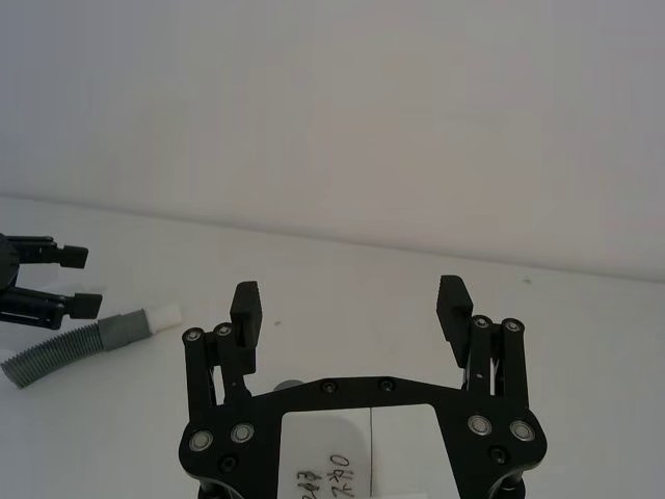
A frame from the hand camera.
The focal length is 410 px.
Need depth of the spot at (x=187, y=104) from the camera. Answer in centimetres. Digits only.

45.6

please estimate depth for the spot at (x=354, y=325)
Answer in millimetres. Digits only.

388

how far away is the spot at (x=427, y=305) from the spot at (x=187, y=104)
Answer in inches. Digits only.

13.5

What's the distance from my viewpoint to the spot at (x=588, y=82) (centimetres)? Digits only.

37.7

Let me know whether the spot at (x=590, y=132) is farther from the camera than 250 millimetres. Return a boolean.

True

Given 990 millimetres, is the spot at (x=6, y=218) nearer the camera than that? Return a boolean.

True

